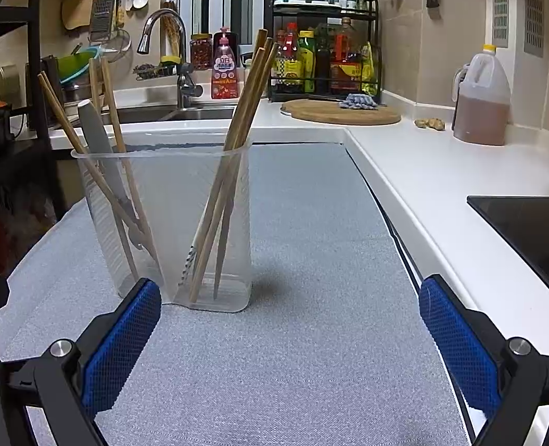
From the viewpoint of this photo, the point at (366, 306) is 28.3 cm away.
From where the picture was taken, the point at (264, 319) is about 27.7 cm away.
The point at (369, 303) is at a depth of 28.6 cm.
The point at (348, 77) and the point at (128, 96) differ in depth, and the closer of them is the point at (348, 77).
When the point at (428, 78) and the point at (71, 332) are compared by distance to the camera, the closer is the point at (71, 332).
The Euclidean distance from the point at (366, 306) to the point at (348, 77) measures 93.4 cm.
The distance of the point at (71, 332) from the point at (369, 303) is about 28.4 cm.
